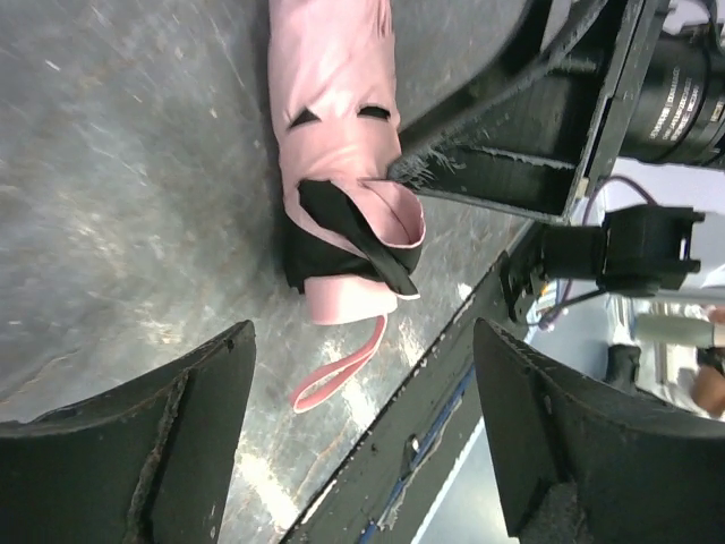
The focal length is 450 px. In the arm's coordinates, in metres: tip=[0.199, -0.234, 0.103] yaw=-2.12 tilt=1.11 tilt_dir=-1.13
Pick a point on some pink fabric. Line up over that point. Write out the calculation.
Pink fabric: at (331, 45)
Where the gripper would land: (217, 311)
Error right in the image ≈ 0.030 m
Error up in the image ≈ 0.122 m
Image right, in the arm's axes = (cos(yaw), sin(yaw)) = (cos(-2.12), sin(-2.12)) = (-0.522, -0.853)
Image up, in the arm's axes = (-sin(yaw), cos(yaw)) = (0.853, -0.522)
Move = error right * image right + error up * image up = 0.030 * (-0.522, -0.853) + 0.122 * (0.853, -0.522) = (0.088, -0.089) m
Target = tip + move = (0.199, -0.234) + (0.088, -0.089) = (0.287, -0.323) m
Distance to move = sqrt(0.088^2 + (-0.089)^2) = 0.125 m
Already lined up (within 0.02 m)? 0.125 >= 0.02, so no
